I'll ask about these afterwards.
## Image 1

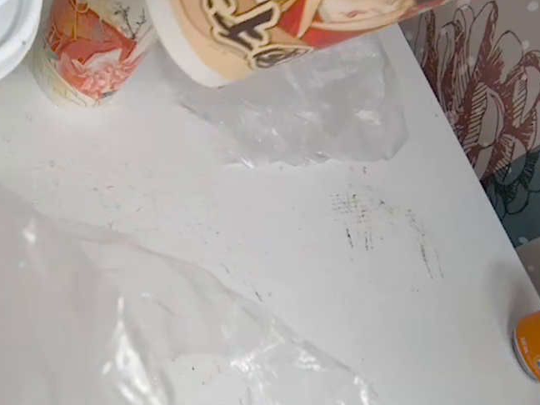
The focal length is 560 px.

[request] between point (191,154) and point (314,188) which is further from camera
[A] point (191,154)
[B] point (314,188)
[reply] [B] point (314,188)
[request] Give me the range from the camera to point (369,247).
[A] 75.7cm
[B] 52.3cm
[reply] [B] 52.3cm
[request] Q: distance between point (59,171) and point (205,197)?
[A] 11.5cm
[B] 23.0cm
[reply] [A] 11.5cm
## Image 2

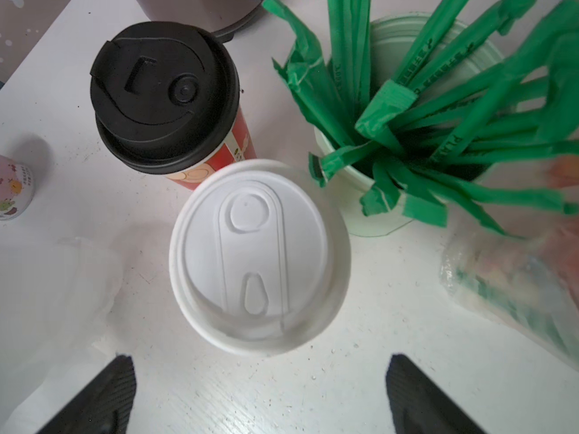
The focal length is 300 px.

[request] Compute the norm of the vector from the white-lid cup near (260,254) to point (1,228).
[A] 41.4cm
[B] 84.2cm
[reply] [A] 41.4cm
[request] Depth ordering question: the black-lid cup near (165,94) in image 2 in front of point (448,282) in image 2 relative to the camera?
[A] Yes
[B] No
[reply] [A] Yes
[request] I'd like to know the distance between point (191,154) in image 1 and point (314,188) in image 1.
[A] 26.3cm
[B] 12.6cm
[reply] [B] 12.6cm
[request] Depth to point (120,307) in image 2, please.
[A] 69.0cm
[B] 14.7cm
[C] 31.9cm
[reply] [C] 31.9cm
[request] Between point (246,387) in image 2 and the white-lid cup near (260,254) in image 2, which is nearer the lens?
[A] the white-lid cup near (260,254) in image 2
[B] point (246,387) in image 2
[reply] [A] the white-lid cup near (260,254) in image 2
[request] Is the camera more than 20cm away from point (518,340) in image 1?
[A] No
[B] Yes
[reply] [B] Yes
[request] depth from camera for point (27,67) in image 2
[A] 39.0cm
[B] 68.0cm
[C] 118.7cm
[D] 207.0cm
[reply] [A] 39.0cm
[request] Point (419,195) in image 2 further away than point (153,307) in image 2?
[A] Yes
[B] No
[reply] [B] No
